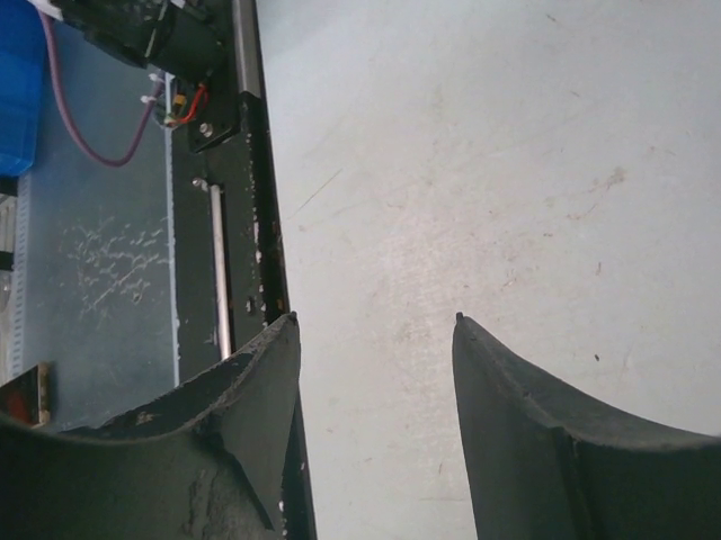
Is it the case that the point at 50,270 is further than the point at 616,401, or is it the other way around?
the point at 50,270

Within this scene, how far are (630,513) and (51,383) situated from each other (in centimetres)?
72.1

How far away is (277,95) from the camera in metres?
0.47

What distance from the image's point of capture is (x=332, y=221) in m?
0.41

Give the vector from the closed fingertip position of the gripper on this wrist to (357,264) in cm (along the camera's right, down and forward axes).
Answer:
(-0.6, -2.1, 23.5)

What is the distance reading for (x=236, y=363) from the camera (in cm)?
10.3

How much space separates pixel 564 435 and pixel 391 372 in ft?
0.97

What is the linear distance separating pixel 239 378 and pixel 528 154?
0.28 m

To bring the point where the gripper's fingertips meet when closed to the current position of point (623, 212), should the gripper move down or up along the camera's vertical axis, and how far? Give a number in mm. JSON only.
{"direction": "up", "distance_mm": 51}

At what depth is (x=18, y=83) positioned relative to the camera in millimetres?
744

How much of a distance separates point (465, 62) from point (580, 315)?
0.661 ft

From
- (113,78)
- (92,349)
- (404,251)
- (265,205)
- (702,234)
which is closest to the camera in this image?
(702,234)

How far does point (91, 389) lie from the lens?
0.57 m

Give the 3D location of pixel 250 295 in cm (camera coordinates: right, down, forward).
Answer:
(-9.9, 2.3, 44.5)

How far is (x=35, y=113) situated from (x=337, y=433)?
2.341 ft

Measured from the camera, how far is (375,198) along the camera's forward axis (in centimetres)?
38.4

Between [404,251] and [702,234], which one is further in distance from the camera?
[404,251]

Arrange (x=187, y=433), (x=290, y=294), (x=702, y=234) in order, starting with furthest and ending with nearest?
1. (x=290, y=294)
2. (x=702, y=234)
3. (x=187, y=433)

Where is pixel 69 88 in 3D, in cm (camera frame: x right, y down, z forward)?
(-42.8, -26.8, 72.7)

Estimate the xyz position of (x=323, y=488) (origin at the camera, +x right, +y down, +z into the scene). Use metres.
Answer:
(-0.028, 0.168, 0.372)

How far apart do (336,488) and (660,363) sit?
0.790 ft

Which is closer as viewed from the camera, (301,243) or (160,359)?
(301,243)

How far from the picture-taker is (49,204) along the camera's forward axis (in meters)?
0.70

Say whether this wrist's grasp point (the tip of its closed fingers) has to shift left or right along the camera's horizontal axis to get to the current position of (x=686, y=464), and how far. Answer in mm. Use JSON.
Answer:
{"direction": "right", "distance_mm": 24}

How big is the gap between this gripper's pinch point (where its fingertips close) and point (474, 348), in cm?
4.1

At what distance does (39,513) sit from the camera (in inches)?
1.63

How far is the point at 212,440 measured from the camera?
0.07 metres
